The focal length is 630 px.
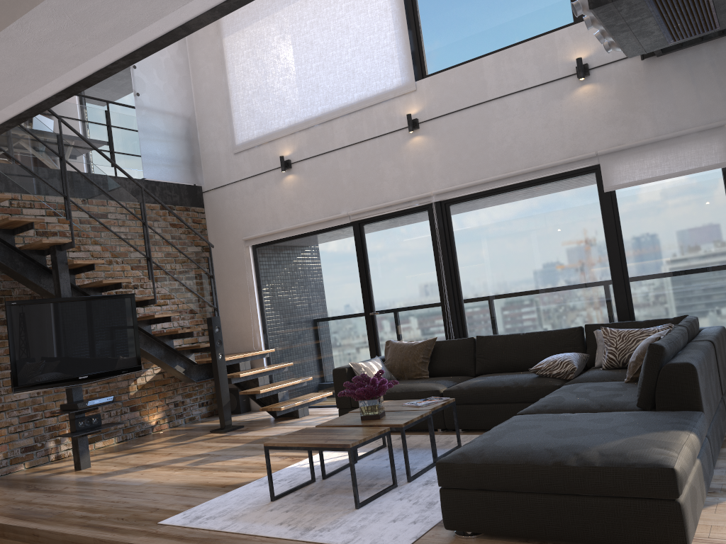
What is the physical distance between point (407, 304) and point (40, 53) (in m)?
4.70

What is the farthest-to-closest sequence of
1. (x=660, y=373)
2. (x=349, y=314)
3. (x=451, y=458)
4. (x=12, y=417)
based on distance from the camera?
(x=349, y=314), (x=12, y=417), (x=660, y=373), (x=451, y=458)

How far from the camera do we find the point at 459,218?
6.30 meters

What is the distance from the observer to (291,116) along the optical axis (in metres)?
7.32

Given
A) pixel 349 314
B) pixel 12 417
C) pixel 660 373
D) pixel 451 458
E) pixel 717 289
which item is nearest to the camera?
pixel 451 458

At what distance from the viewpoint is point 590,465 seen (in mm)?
2459

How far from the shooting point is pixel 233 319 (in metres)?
7.98

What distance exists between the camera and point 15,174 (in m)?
5.23

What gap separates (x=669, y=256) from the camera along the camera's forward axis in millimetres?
5253

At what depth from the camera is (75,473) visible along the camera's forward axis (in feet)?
17.7

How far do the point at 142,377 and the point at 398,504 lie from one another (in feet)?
15.0

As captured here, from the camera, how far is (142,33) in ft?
10.9

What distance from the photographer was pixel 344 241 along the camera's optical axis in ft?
23.2

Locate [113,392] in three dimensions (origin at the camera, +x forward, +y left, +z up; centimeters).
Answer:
(676, 269, -119)

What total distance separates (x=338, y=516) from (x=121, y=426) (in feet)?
14.1

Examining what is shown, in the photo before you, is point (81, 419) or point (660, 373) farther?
point (81, 419)

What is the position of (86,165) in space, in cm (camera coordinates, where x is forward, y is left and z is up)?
(578, 255, 107)

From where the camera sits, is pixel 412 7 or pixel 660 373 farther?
pixel 412 7

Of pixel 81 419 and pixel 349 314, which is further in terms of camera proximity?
pixel 349 314

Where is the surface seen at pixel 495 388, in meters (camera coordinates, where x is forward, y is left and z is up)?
(4.77, -1.01, -0.81)

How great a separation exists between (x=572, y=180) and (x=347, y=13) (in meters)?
3.10

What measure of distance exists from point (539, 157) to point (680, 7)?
2.36 meters

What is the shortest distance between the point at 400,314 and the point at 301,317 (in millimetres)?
1344
